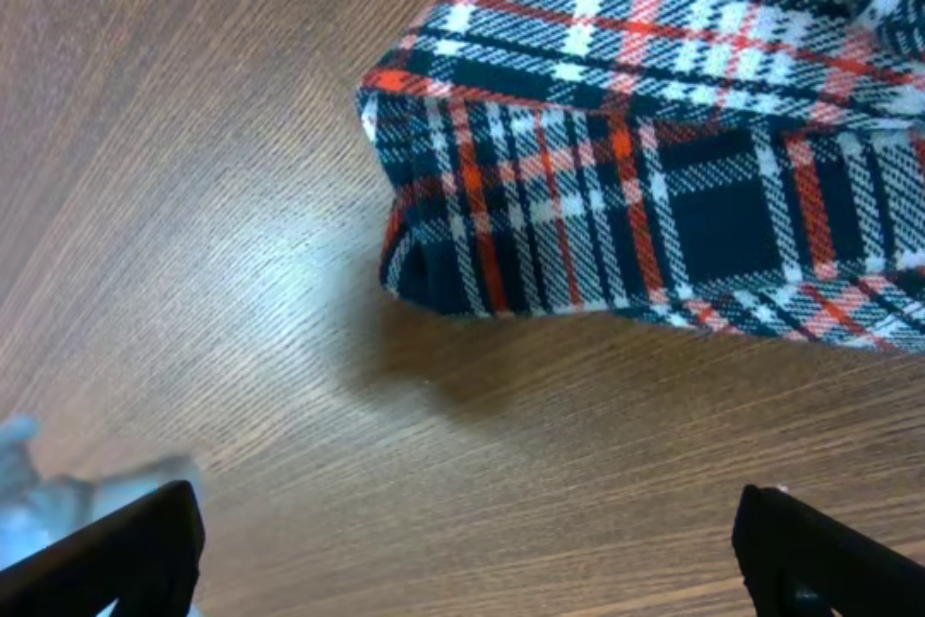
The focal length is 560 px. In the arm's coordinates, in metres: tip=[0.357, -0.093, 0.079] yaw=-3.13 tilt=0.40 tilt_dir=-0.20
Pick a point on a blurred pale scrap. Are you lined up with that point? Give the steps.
Blurred pale scrap: at (16, 489)
Going straight down, the gripper lands at: (592, 329)
Offset right in the image ~ -0.390 m
Offset up in the image ~ -0.186 m
Image right, in the arm's axes = (cos(yaw), sin(yaw)) = (cos(-3.13), sin(-3.13)) = (-1.000, -0.012)
Image up, in the arm's axes = (-sin(yaw), cos(yaw)) = (0.012, -1.000)
Move = offset right * image right + offset up * image up = -0.390 * (-1.000, -0.012) + (-0.186) * (0.012, -1.000) = (0.388, 0.191) m
New position = tip + move = (0.357, -0.093) + (0.388, 0.191) = (0.745, 0.098) m
Distance to move = sqrt(0.388**2 + 0.191**2) = 0.432 m
Lined up (within 0.02 m)? 0.432 >= 0.02, so no
